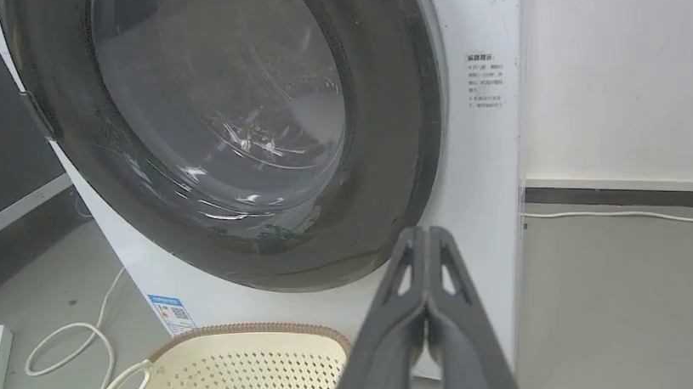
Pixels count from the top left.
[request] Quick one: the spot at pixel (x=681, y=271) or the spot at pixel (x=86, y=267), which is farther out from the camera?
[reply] spot at pixel (x=86, y=267)
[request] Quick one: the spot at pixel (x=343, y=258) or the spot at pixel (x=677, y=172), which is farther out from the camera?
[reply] spot at pixel (x=677, y=172)
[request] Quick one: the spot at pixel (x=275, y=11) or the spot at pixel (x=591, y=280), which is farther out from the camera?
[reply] spot at pixel (x=591, y=280)
